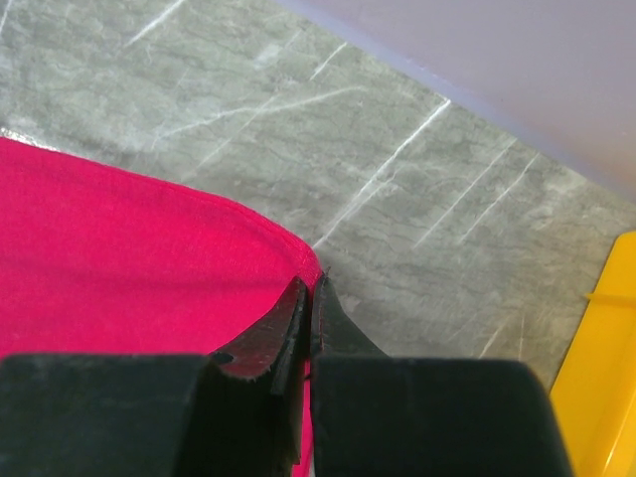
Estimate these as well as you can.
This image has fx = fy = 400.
**Question:** What distance is the surface at column 442, row 178 from the camera at? Measure in millimeters. No need to be exact.
**Answer:** 227

**Question:** Which one is deeper in the image, the surface at column 336, row 337 or the surface at column 333, row 164?
**Answer:** surface at column 333, row 164

**Question:** Distance of the surface at column 336, row 337 relative to the surface at column 442, row 178? Measure in millimeters. No need to be exact.
**Answer:** 164

**Question:** Please tell me the depth of the surface at column 434, row 174 as seen from the camera. Measure in millimeters. No need to be exact.
**Answer:** 227

**Question:** Estimate the camera's range to the surface at column 327, row 311. Measure in millimeters. No need to be exact.
**Answer:** 107

